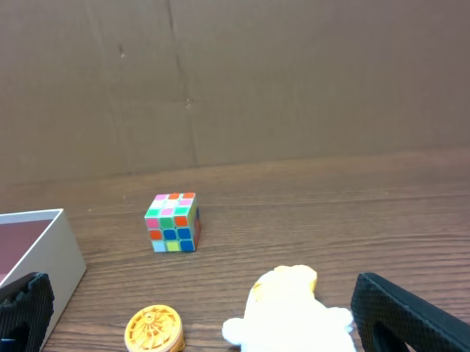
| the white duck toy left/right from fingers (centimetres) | 6.1 to the right |
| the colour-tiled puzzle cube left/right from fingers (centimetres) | 3.4 to the left |
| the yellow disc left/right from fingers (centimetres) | 3.9 to the left |
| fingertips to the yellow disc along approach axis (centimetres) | 12.2 |
